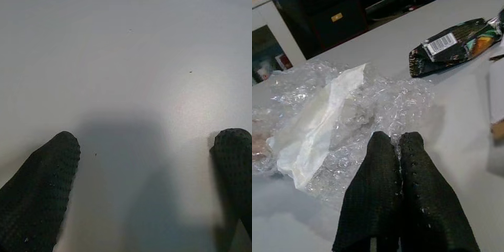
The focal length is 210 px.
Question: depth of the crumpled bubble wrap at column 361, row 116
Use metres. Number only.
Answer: 0.131

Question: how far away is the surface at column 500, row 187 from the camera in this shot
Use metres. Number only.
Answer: 0.102

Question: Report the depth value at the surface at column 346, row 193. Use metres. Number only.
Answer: 0.067

